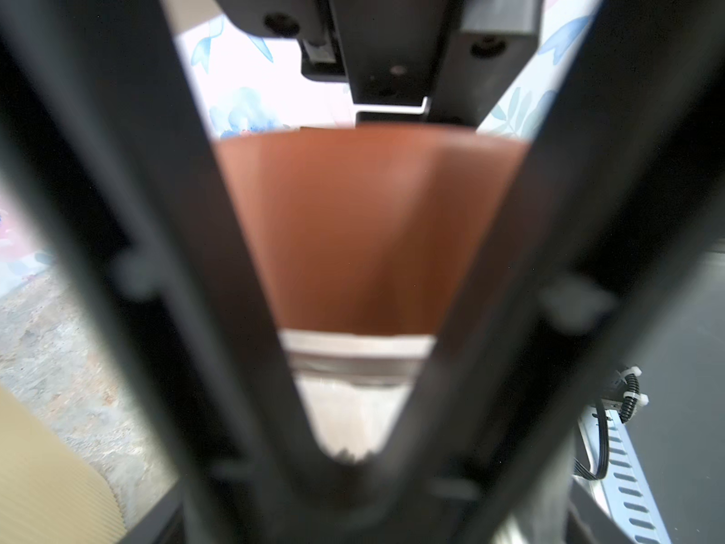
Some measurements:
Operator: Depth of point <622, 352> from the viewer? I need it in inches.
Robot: 1.5 inches.
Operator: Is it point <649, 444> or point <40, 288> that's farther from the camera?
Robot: Point <40, 288>.
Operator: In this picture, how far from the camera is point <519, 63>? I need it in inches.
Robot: 3.2 inches.
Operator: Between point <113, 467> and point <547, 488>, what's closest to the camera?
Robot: Point <547, 488>.
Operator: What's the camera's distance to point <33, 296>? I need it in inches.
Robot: 18.8 inches.
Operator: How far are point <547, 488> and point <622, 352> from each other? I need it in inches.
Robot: 1.7 inches.
